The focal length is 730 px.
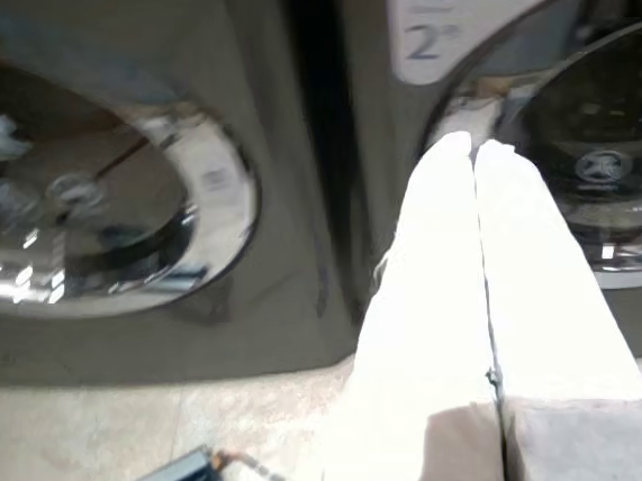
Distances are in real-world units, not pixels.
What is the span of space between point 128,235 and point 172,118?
0.259 meters

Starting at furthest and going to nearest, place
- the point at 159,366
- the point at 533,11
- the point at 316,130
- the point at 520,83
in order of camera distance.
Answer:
the point at 159,366
the point at 316,130
the point at 520,83
the point at 533,11

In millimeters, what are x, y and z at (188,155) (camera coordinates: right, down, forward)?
(-143, -94, 820)

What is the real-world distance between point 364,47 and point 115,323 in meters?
0.656

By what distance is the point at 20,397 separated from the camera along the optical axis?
1.323 m

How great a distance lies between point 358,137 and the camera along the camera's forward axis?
817mm

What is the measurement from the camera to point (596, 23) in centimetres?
59.8

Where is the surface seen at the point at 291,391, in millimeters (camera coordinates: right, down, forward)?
(-48, 254, 1269)

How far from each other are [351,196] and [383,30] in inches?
12.36

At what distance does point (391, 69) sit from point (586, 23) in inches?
7.10

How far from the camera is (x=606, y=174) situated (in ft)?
2.596

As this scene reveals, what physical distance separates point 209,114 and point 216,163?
82 mm

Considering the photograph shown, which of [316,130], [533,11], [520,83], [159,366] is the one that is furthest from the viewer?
[159,366]

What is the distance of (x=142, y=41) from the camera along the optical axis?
0.673 meters

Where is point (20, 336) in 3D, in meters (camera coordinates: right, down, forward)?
(-0.474, 0.151, 1.235)

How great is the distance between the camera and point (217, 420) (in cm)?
126.1

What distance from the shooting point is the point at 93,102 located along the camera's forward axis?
761 millimetres

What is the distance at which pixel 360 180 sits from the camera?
2.896ft

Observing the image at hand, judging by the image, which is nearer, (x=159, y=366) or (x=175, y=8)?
(x=175, y=8)

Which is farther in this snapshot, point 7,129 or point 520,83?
point 7,129

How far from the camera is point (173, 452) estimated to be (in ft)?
4.077

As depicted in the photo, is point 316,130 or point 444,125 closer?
point 444,125

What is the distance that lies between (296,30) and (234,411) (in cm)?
74.4
